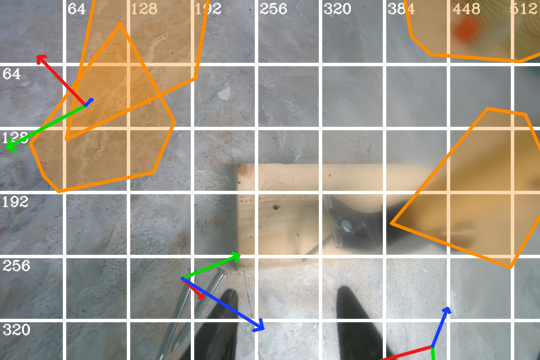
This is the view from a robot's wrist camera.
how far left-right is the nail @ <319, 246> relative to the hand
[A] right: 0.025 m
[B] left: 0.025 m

A

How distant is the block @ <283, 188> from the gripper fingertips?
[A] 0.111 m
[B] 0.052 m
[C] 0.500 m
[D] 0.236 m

A

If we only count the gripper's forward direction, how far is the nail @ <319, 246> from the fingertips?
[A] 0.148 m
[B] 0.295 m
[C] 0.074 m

C

